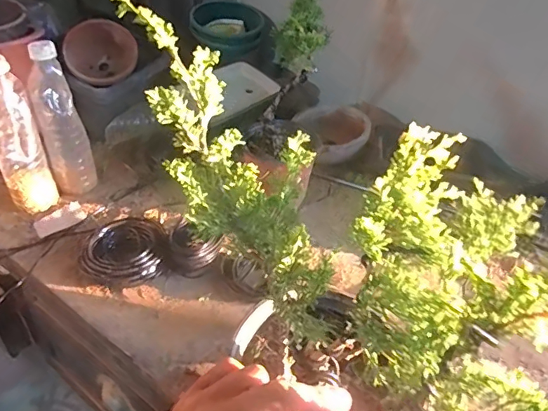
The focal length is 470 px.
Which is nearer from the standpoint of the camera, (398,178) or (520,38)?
(398,178)

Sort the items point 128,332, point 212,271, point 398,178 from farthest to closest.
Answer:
point 212,271 > point 128,332 > point 398,178

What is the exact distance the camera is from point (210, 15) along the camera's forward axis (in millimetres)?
898

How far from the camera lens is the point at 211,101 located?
0.258 metres

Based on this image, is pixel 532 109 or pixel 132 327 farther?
pixel 532 109

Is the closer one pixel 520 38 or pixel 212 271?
pixel 212 271

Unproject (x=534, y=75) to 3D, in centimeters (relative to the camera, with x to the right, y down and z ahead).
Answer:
(39.3, -19.7, 73.0)

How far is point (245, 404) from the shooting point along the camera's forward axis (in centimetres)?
27.4

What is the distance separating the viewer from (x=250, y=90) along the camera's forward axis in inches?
34.09

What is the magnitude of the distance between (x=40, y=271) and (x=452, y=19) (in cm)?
69.2

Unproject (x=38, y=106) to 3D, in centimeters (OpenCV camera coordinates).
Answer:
(-30.7, -13.0, 61.2)

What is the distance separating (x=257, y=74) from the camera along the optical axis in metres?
0.866

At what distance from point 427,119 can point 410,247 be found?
1.972 feet

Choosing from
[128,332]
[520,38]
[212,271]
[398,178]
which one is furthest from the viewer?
[520,38]

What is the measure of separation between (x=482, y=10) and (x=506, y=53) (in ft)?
0.244

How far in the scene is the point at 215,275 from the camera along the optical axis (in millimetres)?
557

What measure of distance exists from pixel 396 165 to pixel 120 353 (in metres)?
0.373

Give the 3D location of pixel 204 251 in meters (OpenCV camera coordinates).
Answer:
(-0.083, 0.055, 0.562)

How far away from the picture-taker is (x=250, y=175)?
248mm

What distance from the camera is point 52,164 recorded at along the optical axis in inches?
25.00

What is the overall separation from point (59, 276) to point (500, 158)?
2.202ft

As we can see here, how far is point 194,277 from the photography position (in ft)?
1.842

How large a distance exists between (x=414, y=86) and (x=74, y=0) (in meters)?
0.739
